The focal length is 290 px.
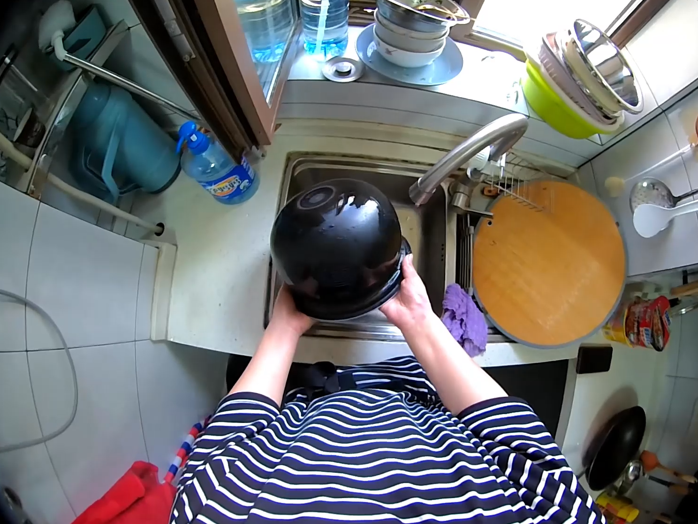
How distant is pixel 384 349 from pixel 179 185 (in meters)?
0.649

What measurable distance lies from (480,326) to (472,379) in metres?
0.279

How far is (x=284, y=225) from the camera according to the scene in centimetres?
44.9

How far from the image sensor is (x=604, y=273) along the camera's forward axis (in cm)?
45.9

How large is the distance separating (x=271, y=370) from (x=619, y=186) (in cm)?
83.4

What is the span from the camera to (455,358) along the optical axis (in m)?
0.350

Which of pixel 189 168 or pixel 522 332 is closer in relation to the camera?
pixel 189 168

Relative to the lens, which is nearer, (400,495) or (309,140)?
(400,495)

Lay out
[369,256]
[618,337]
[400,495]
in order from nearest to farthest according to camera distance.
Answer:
[400,495] < [369,256] < [618,337]

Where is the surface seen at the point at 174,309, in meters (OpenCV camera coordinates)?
(-0.420, 0.113, 0.590)

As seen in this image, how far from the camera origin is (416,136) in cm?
61.1

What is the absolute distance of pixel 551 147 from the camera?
58.3cm

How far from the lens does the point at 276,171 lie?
0.651 metres

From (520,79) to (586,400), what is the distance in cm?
86.3

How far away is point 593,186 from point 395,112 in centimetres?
56.3

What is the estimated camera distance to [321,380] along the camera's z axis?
0.442 meters

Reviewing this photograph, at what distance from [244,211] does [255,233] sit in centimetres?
6.5

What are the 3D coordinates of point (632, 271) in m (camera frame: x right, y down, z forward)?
(0.634, 0.021, 0.409)

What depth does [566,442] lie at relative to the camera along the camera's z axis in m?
0.529

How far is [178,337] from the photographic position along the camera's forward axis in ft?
1.871

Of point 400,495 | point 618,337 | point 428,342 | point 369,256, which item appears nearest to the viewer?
point 400,495

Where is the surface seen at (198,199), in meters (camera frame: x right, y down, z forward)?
(-0.387, -0.156, 0.651)
